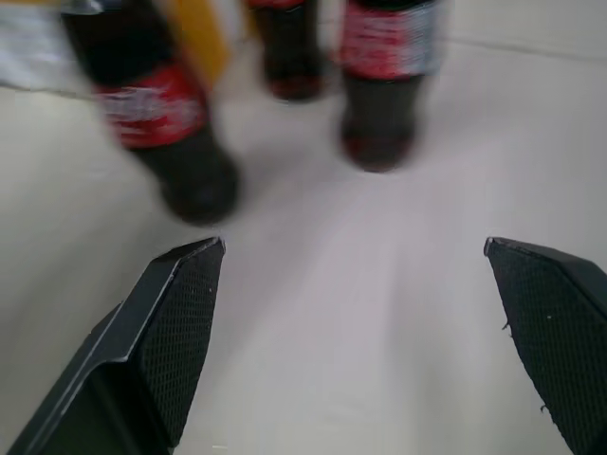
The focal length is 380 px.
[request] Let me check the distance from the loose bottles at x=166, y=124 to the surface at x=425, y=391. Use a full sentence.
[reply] The distance separating the loose bottles at x=166, y=124 and the surface at x=425, y=391 is roughly 0.181m.
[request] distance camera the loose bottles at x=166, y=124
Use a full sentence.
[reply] The camera is separated from the loose bottles at x=166, y=124 by 0.175m.
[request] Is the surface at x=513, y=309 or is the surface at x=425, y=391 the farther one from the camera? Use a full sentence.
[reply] Between the surface at x=425, y=391 and the surface at x=513, y=309, the one that lies farther from the camera is the surface at x=425, y=391.
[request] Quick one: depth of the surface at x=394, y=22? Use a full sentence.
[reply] The camera is separated from the surface at x=394, y=22 by 0.169m.
